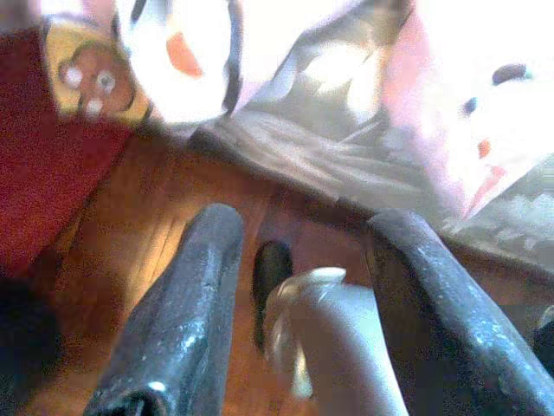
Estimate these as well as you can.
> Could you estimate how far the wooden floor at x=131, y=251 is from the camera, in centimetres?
~61.1 cm
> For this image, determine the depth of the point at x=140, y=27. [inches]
~7.0 in
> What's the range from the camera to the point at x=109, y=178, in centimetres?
~60.1 cm
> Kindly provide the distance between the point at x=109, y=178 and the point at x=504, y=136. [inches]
~23.1 in
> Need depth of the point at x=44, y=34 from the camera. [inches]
~7.7 in
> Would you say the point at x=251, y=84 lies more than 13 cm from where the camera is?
yes
